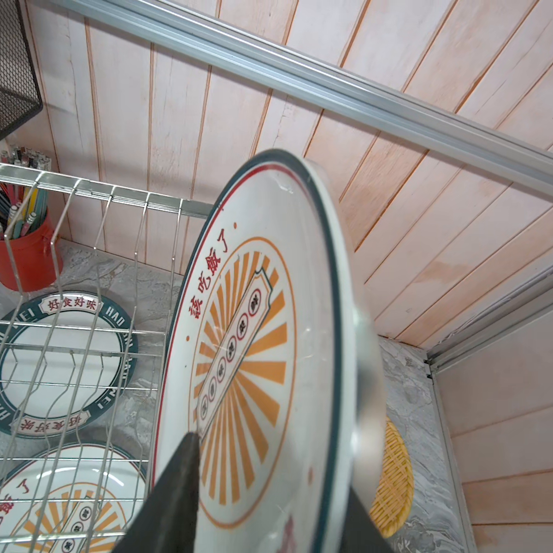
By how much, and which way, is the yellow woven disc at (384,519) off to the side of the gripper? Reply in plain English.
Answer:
Best guess: 1.1 inches to the right.
